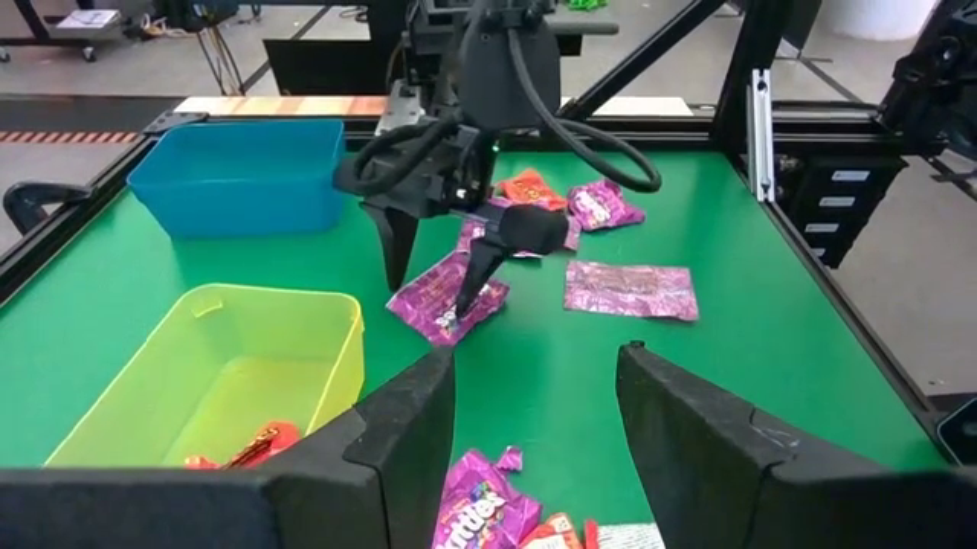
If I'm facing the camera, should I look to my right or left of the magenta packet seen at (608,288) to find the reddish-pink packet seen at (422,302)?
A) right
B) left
A)

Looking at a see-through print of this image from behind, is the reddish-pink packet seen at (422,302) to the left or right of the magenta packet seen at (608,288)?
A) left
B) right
B)

